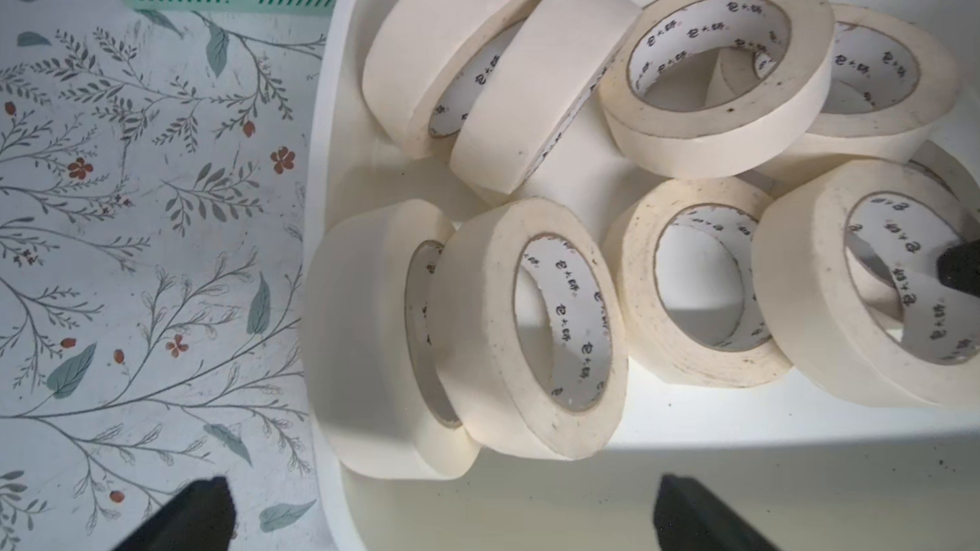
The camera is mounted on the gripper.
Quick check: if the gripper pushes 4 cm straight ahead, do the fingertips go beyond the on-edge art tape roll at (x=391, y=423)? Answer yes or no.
no
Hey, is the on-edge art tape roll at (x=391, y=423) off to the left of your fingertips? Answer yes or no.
yes
